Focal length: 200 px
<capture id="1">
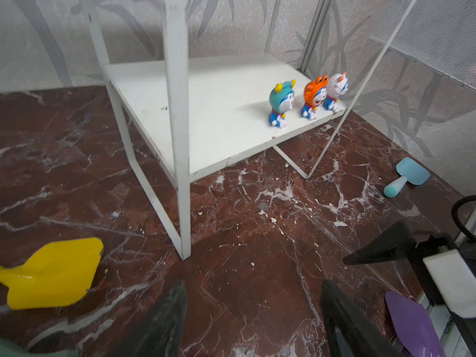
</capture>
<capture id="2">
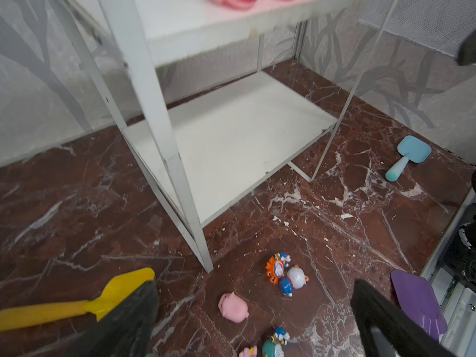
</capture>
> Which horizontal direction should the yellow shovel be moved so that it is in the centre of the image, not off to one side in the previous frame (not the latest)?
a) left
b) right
b) right
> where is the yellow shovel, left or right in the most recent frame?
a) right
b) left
b) left
